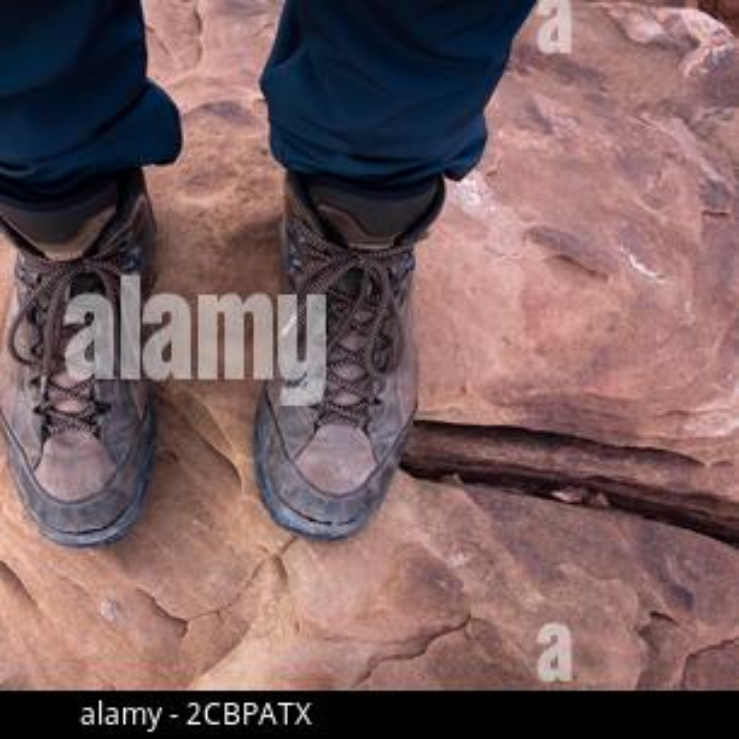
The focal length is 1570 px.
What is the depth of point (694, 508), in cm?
124.3
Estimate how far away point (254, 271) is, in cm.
122.2
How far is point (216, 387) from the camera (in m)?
1.189
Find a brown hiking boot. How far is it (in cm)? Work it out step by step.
Position in the image: (42, 394)
Endpoints: (76, 196), (76, 544)
Apparent size = 544 - 196 = 348 px
Real size ≈ 25.0 cm
Distance from the camera = focal length * real size / apparent size = 1570 * 25.0 / 348 = 112.8 cm
